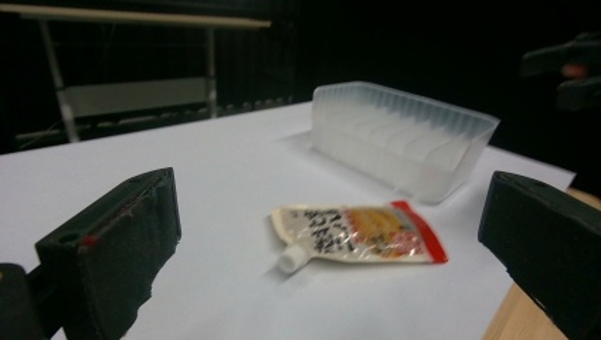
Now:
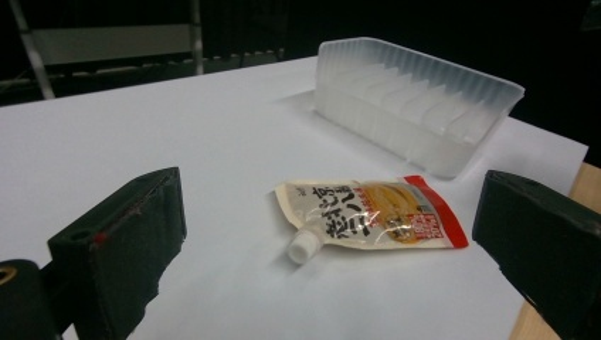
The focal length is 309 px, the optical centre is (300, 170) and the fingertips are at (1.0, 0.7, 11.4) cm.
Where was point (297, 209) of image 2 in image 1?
[289, 229]
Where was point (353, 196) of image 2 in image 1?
[340, 217]
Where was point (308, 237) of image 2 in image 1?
[296, 249]
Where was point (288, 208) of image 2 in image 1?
[281, 228]
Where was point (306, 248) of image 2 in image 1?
[294, 259]
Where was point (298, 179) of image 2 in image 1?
[293, 204]
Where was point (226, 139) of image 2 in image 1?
[229, 172]
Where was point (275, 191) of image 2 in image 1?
[271, 215]
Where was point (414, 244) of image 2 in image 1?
[396, 258]
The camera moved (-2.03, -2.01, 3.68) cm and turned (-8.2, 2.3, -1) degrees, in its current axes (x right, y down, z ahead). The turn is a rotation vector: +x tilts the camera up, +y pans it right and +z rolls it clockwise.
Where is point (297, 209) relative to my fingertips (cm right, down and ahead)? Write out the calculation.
Same point in image 1: (289, 229)
Lens distortion: small
Without the rotation = (289, 229) rotated by (8.2, -2.3, 1) degrees = (276, 184)
Parallax in y = 184 - 209 = -25 px
Pixels from centre = 184 - 170 = 14 px
Depth = (focal length × move down - pixels from centre × move ahead) / parallax = (309 × (-2.01) - 14 × 3.68) / (-25) = (-621.09 - 51.52) / (-25) = -672.61 / (-25) = 26.9 cm
Right of the camera = (x - centre x) × depth / focal length = (297 - 300) × 26.9 / 309 = -0.3 cm
Down from the camera = (y - centre y) × depth / focal length = (209 - 170) × 26.9 / 309 = 3.4 cm
From the fingertips = (right, down, depth) - fingertips = (-0.3, 3.4, 26.9) - (1.0, 0.7, 11.4) = (-1.3, 2.7, 15.5) cm
Between the fingers? no
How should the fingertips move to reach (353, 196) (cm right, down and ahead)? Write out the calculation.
Same point in image 1: (340, 217)
Lens distortion: small
Without the rotation = (340, 217) rotated by (8.2, -2.3, 1) degrees = (327, 173)
Parallax in x = 327 - 353 = -26 px
Pixels from centre = 327 - 300 = 27 px
Depth = (focal length × move right - pixels from centre × move ahead) / parallax = (309 × (-2.03) - 27 × 3.68) / (-26) = (-627.27 - 99.36) / (-26) = -726.63 / (-26) = 27.9 cm
Right of the camera = (x - centre x) × depth / focal length = (353 - 300) × 27.9 / 309 = 4.8 cm
Down from the camera = (y - centre y) × depth / focal length = (196 - 170) × 27.9 / 309 = 2.3 cm
From the fingertips = (right, down, depth) - fingertips = (4.8, 2.3, 27.9) - (1.0, 0.7, 11.4) = (3.8, 1.6, 16.5) cm
Between the fingers? no
